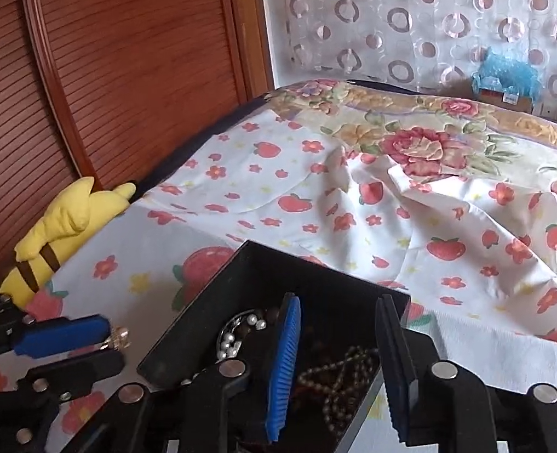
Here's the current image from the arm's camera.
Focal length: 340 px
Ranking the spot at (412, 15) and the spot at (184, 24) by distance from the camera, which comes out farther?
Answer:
spot at (412, 15)
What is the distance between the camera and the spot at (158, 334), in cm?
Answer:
27.3
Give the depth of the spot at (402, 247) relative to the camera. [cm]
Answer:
63.2
